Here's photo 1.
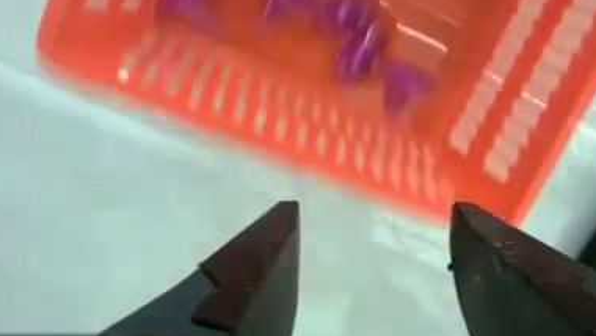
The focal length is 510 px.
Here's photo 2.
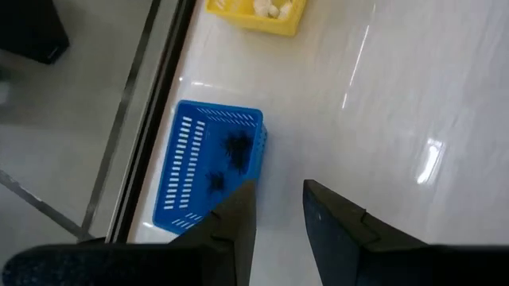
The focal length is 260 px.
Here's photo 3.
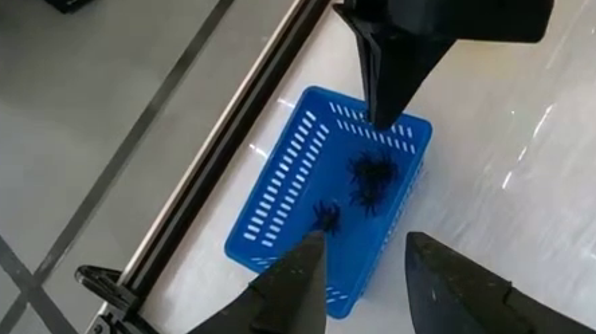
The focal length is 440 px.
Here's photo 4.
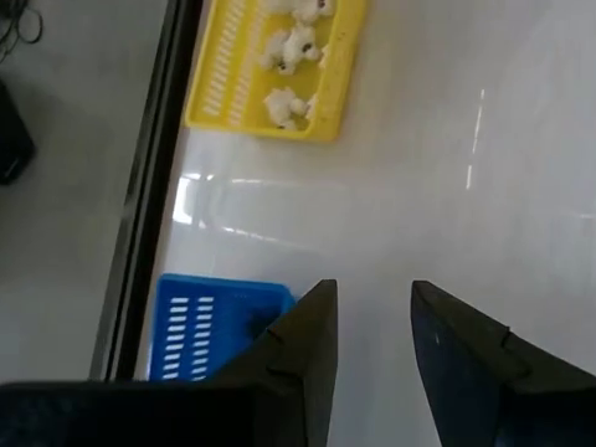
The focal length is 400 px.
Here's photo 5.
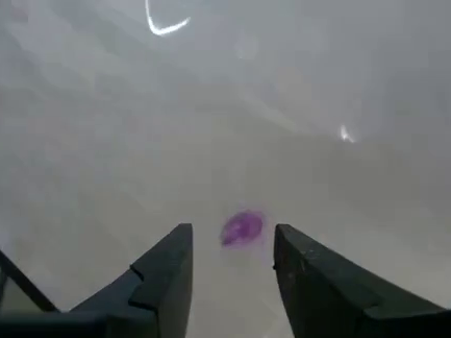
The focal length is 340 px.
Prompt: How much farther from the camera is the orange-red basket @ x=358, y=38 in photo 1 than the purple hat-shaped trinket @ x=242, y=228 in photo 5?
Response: 2.7 cm.

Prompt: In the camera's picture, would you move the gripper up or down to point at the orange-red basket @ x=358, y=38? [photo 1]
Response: Up.

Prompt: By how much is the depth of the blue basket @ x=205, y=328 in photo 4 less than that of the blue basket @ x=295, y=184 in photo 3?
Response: 5.5 cm.

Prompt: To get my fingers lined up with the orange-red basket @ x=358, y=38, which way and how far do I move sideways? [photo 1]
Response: Left: 0.4 cm.

